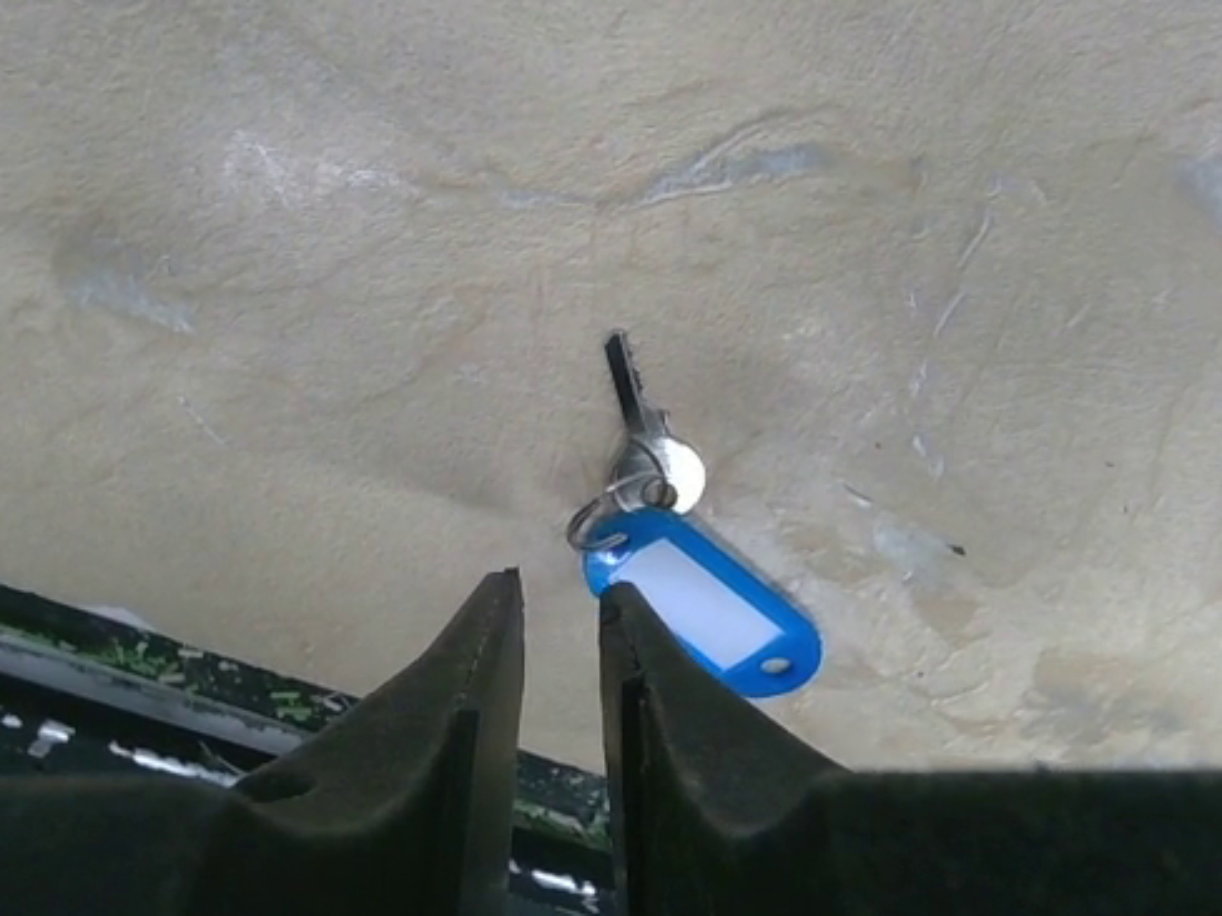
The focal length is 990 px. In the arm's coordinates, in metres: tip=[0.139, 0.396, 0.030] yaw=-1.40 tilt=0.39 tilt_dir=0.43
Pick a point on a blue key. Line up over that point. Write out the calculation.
Blue key: at (718, 606)
Spot straight below the gripper: (571, 540)
Error right in the picture ≈ 0.025 m
Error up in the picture ≈ -0.011 m
Picture right, in the arm's axes = (cos(yaw), sin(yaw)) = (cos(-1.40), sin(-1.40)) = (0.170, -0.985)
Picture up, in the arm's axes = (-sin(yaw), cos(yaw)) = (0.985, 0.170)
Move = error right · picture right + error up · picture up = 0.025 · (0.170, -0.985) + (-0.011) · (0.985, 0.170) = (-0.007, -0.026) m
Target = tip + move = (0.139, 0.396) + (-0.007, -0.026) = (0.132, 0.370) m
Length of the move = √((-0.007)² + (-0.026)²) = 0.027 m
Lined up before moving (within 0.02 m)? 0.027 ≥ 0.02, so no
